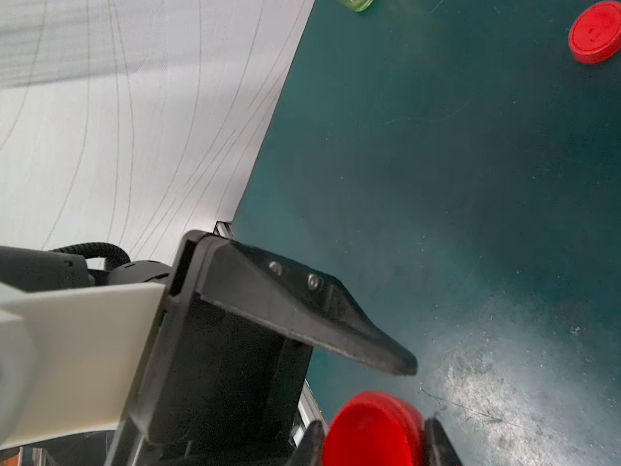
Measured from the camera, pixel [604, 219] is 19.0 cm away.
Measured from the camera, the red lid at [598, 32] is 20.1 cm away.
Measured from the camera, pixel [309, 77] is 50.2 cm away.
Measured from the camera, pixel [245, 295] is 13.0 cm away.
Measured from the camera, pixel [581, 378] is 18.6 cm away.
